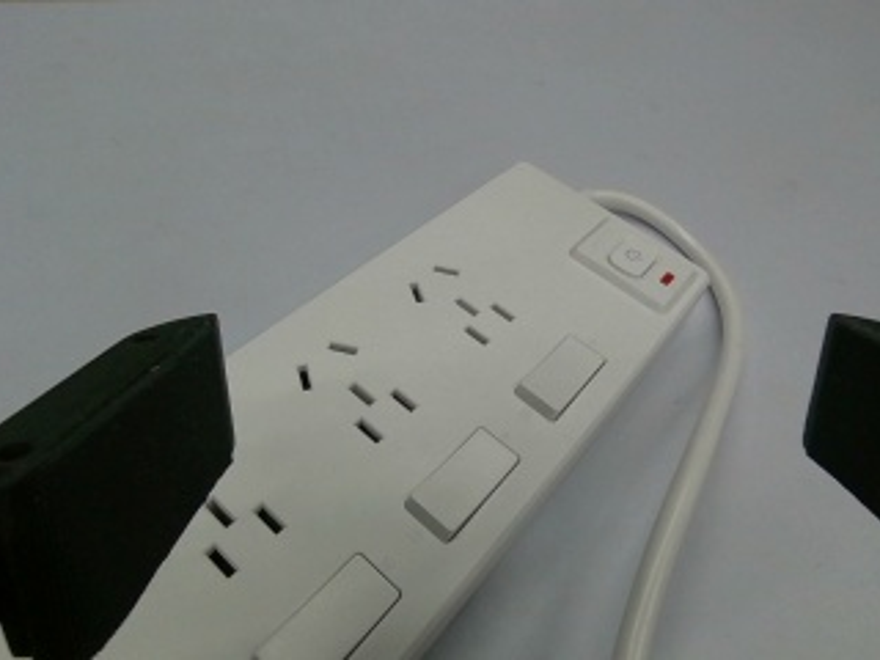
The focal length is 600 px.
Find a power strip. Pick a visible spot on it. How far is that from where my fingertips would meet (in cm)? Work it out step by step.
Where the fingertips would meet: at (529, 370), depth ~ 11.4 cm
Power strip: at (427, 391), depth ~ 16.3 cm
Forward = object depth - fingertip depth = 16.3 - 11.4 = 4.9 cm
Right of the fingertips ~ -2.4 cm
Down from the fingertips ~ 0.9 cm
Total distance = sqrt(forward**2 + right**2 + down**2) = sqrt(4.9**2 + (-2.4)**2 + 0.9**2) = 5.5 cm
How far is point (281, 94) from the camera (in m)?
0.280
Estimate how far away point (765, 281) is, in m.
0.249
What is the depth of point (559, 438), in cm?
16.1
